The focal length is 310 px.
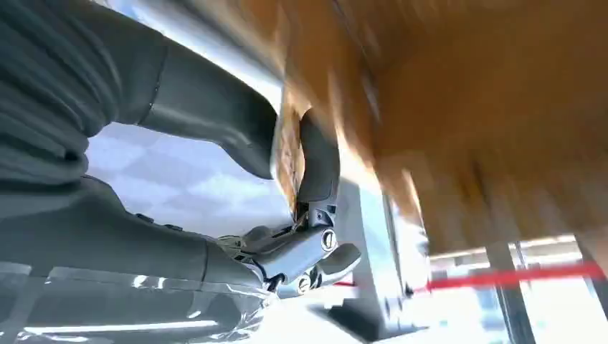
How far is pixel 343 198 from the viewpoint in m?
1.308
